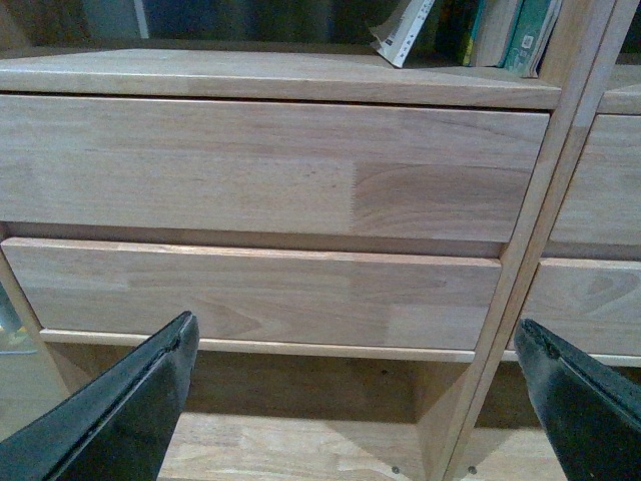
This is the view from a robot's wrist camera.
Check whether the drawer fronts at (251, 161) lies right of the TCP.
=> No.
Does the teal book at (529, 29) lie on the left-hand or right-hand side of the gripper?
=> Right.
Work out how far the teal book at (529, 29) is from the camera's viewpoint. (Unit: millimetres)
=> 369 millimeters.
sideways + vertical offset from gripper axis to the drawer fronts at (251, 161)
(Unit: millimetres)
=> 72 millimeters left and 50 millimeters down.
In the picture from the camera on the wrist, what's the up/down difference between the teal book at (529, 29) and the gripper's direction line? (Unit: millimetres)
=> 60 millimeters up.
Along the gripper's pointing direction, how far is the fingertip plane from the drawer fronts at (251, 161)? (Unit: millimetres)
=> 287 millimeters.
